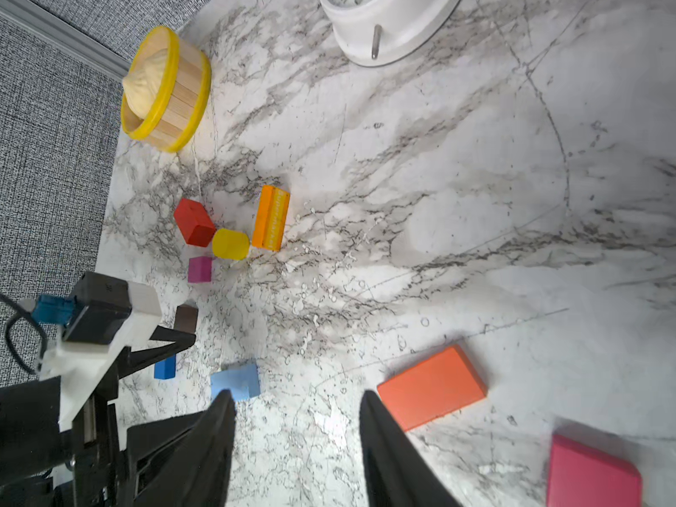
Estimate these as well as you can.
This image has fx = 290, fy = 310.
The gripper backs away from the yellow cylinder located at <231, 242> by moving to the right.
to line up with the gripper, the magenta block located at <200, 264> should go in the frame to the right.
